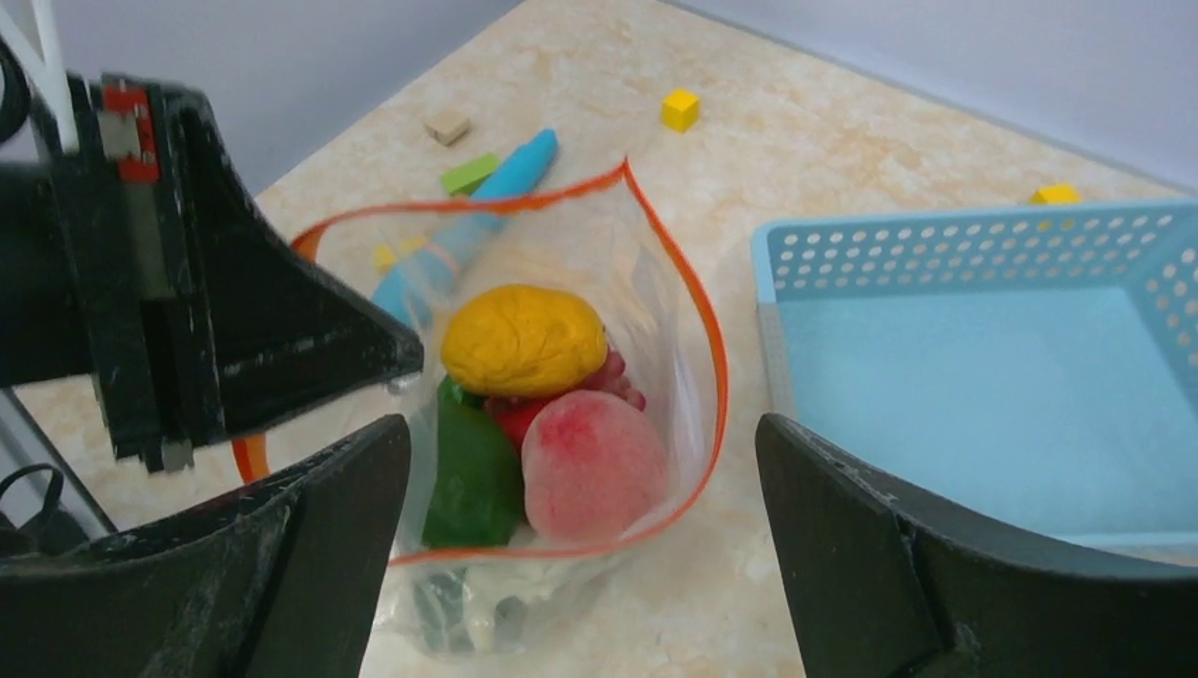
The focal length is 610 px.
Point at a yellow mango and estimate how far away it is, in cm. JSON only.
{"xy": [526, 339], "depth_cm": 29.1}
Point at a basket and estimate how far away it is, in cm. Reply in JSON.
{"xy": [979, 335], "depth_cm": 43.2}
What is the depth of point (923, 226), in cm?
39.3
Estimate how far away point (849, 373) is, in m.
0.426
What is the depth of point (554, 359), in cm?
29.4
